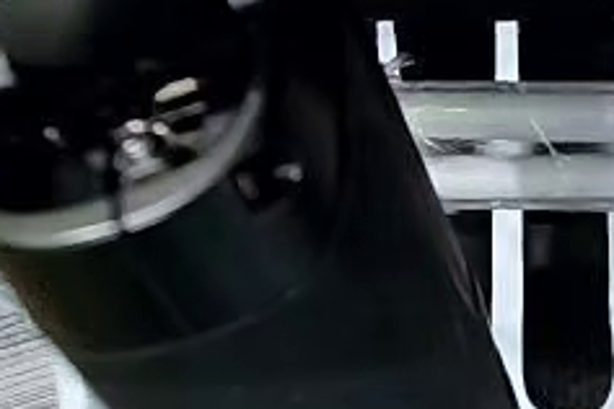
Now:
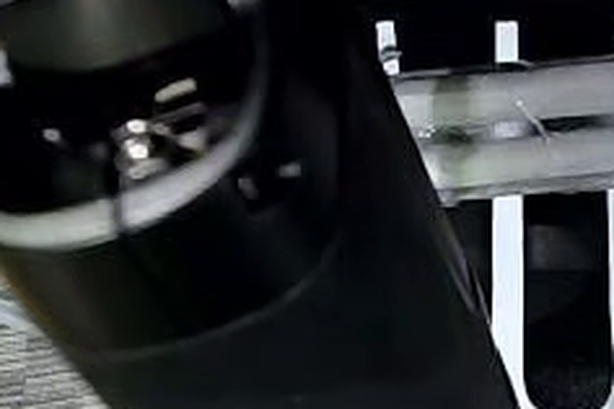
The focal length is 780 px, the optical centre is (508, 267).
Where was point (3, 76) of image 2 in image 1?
on the gripper
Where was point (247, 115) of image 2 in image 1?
on the gripper
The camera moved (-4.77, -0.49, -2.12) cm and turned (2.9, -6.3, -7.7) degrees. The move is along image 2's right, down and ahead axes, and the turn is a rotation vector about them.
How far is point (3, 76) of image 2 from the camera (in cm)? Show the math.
Same point in image 1: it moves with the camera, so can't triangulate
Estimated depth: about 5.7 cm
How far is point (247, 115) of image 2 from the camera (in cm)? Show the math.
Same point in image 1: it moves with the camera, so can't triangulate
Estimated depth: about 5.2 cm
